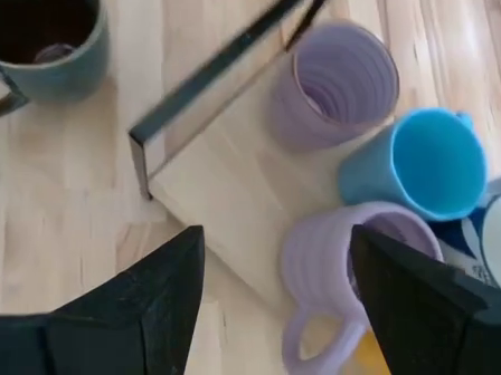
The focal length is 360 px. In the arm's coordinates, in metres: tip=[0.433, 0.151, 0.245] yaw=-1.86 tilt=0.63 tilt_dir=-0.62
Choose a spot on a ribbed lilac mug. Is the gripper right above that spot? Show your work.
Ribbed lilac mug: at (341, 275)
Where the gripper would land: (197, 255)
Gap right in the image ≈ 0.081 m
Gap up in the image ≈ -0.015 m
Image right, in the arm's axes = (cos(yaw), sin(yaw)) = (cos(-1.86), sin(-1.86)) = (-0.285, -0.958)
Image up, in the arm's axes = (-sin(yaw), cos(yaw)) = (0.958, -0.285)
Move = gap right × image right + gap up × image up = 0.081 × (-0.285, -0.958) + (-0.015) × (0.958, -0.285) = (-0.037, -0.073) m
Goal = tip + move = (0.433, 0.151) + (-0.037, -0.073) = (0.396, 0.078) m
Length of the move = √((-0.037)² + (-0.073)²) = 0.082 m
Lined up (within 0.02 m)? 0.082 ≥ 0.02, so no
